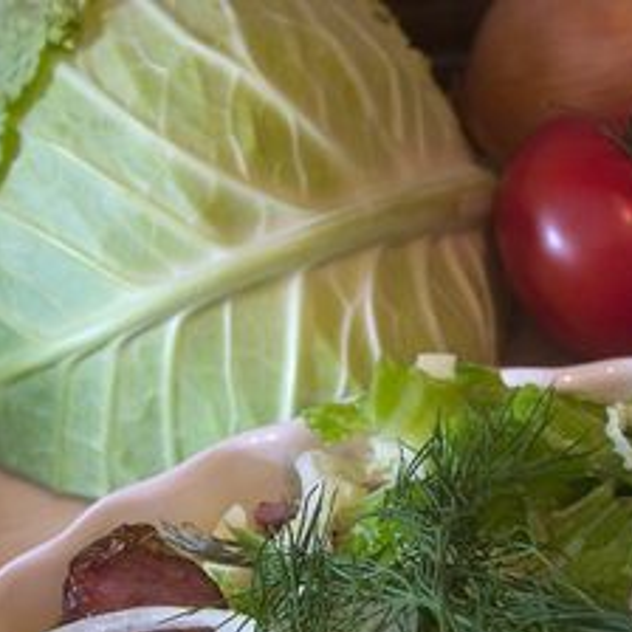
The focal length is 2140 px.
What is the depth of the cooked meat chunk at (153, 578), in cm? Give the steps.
Endpoints: (61, 599), (218, 585)
Physical span ~ 3.1 cm
Span in the image = sqrt((218 - 61)**2 + (599 - 585)**2) = 158 px
Distance = focal length * physical span / span in the image = 2140 * 3.1 / 158 = 42.0 cm
